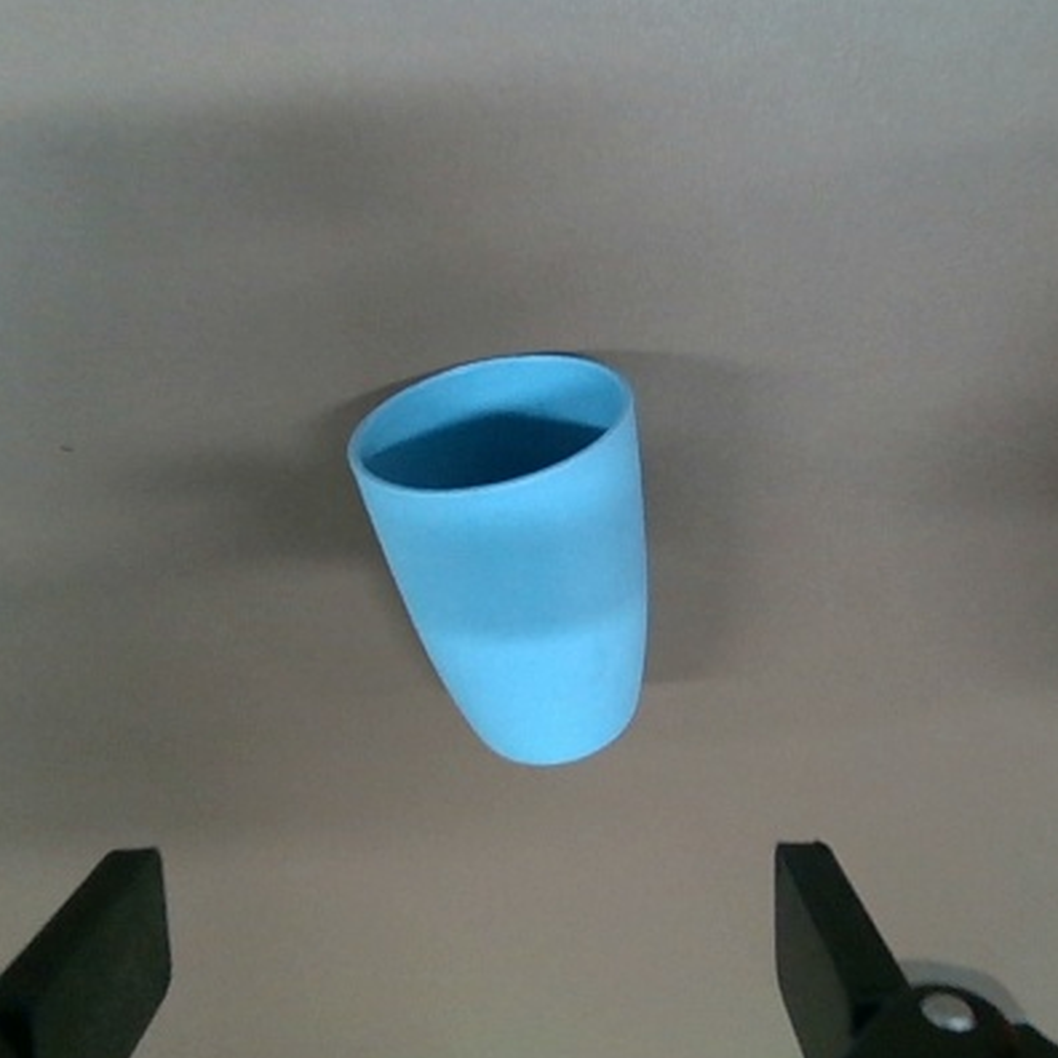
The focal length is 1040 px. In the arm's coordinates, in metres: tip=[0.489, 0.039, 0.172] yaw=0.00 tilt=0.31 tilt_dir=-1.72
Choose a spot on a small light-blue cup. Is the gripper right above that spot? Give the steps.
Small light-blue cup: pixel (484, 522)
Where the gripper would land: (513, 546)
Error right in the picture ≈ -0.007 m
Error up in the picture ≈ 0.008 m
Picture right, in the arm's axes = (cos(yaw), sin(yaw)) = (cos(0.00), sin(0.00)) = (1.000, 0.000)
Picture up, in the arm's axes = (-sin(yaw), cos(yaw)) = (0.000, 1.000)
Move = error right * picture right + error up * picture up = -0.007 * (1.000, 0.000) + 0.008 * (0.000, 1.000) = (-0.007, 0.008) m
Goal = tip + move = (0.489, 0.039) + (-0.007, 0.008) = (0.482, 0.047) m
Length of the move = sqrt((-0.007)^2 + 0.008^2) = 0.011 m
Lined up (within 0.02 m)? 0.011 < 0.02, so yes
